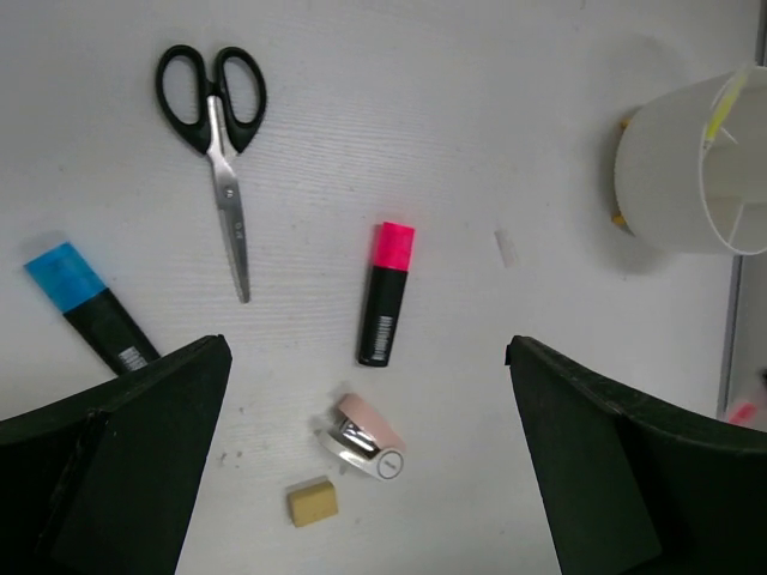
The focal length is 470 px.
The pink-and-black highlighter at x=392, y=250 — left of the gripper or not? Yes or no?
No
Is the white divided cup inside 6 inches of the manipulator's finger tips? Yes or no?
No
